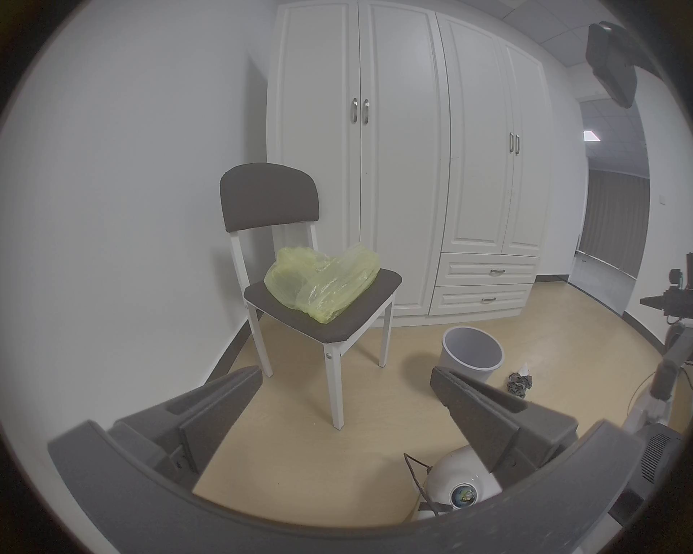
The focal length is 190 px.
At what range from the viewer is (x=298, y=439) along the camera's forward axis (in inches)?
18.68

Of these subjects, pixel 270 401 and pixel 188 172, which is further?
pixel 270 401

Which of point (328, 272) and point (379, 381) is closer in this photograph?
point (328, 272)

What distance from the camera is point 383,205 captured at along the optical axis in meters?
0.764

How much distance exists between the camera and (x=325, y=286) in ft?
1.221

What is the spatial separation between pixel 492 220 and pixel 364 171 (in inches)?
27.08

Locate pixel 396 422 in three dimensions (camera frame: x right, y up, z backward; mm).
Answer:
(173, -497, -528)

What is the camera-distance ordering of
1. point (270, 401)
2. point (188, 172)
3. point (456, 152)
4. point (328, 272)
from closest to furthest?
point (328, 272) < point (188, 172) < point (270, 401) < point (456, 152)

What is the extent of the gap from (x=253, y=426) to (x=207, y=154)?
1022 mm

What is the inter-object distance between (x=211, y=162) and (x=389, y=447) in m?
1.216

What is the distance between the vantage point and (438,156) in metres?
0.672

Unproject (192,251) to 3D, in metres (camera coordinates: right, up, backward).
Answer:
(-0.545, 0.095, -0.548)

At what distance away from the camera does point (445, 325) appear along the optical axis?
1.023 metres

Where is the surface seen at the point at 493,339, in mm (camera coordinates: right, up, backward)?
(546, -228, -558)

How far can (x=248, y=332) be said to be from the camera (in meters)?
0.925

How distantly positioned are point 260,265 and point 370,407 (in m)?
0.970

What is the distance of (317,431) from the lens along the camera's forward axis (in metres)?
0.507

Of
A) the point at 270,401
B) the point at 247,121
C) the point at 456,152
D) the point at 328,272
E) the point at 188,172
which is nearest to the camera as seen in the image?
the point at 328,272

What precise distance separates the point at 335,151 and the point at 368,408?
99.7cm

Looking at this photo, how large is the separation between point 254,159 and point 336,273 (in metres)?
0.998

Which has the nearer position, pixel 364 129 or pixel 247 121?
pixel 364 129

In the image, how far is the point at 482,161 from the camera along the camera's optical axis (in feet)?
2.177

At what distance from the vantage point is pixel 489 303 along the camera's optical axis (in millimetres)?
969
